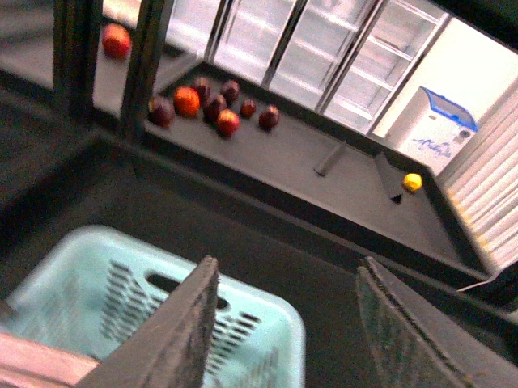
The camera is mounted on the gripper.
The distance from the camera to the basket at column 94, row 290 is 40.1 centimeters.
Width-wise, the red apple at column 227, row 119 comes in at 8.4 centimeters.
